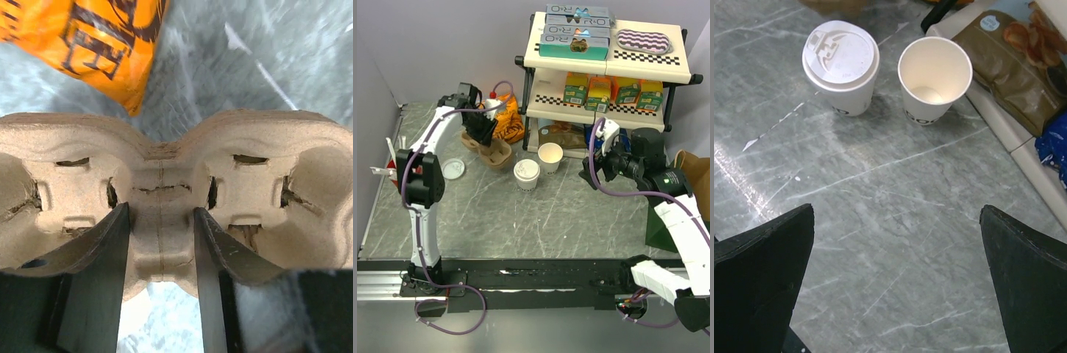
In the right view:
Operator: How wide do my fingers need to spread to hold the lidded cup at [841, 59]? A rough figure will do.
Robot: 3 inches
